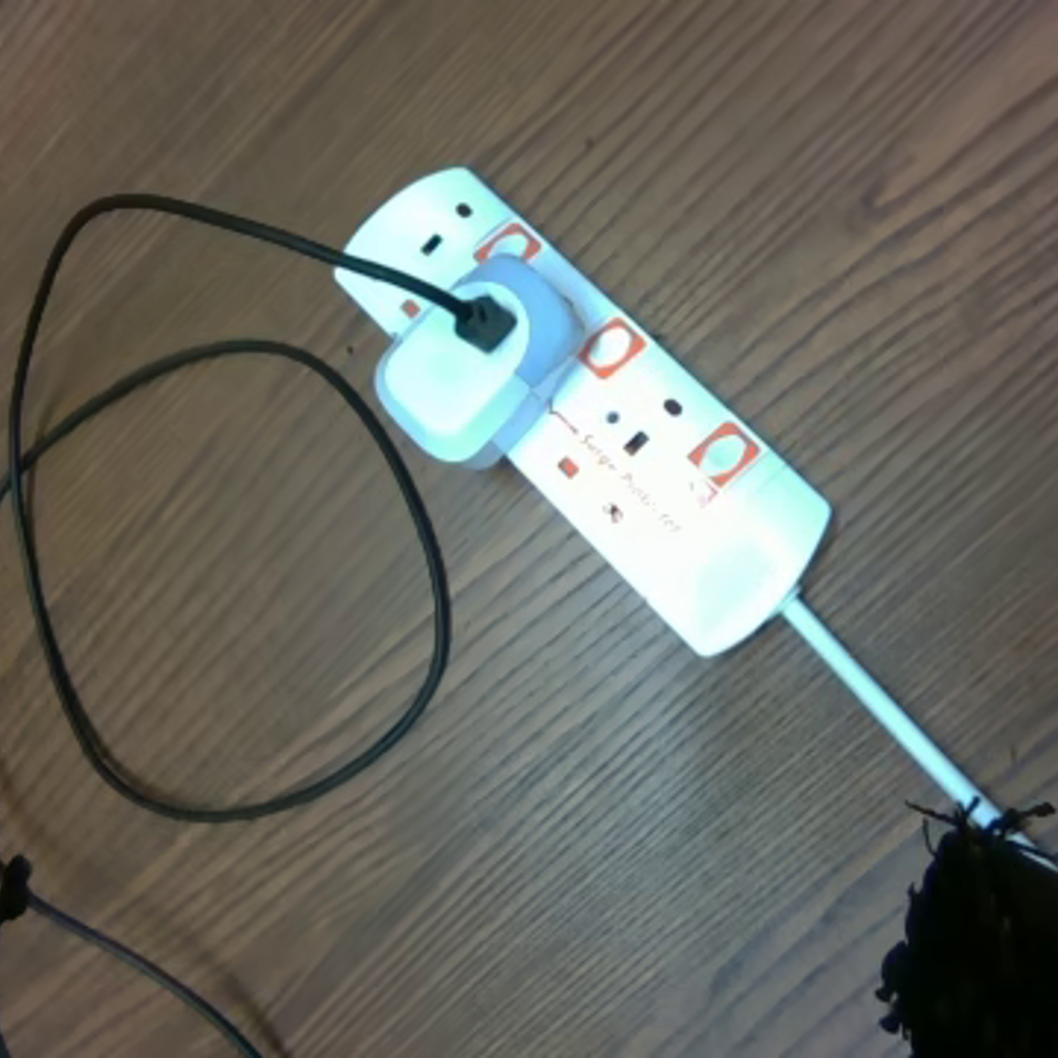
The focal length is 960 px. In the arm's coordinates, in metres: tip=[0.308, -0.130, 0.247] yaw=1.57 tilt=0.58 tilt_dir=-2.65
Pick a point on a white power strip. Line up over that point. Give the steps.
White power strip: pixel (653, 468)
Where the gripper would land: (680, 675)
Offset right in the picture ≈ -0.006 m
Offset up in the picture ≈ 0.071 m
Picture right, in the arm's axes = (cos(yaw), sin(yaw)) = (cos(1.57), sin(1.57)) = (0.001, 1.000)
Picture up, in the arm's axes = (-sin(yaw), cos(yaw)) = (-1.000, 0.001)
Move = offset right · picture right + offset up · picture up = -0.006 · (0.001, 1.000) + 0.071 · (-1.000, 0.001) = (-0.071, -0.006) m
Goal = tip + move = (0.308, -0.130) + (-0.071, -0.006) = (0.237, -0.136) m
Distance to move = √((-0.071)² + (-0.006)²) = 0.071 m
Already lined up (within 0.02 m)? 0.071 ≥ 0.02, so no
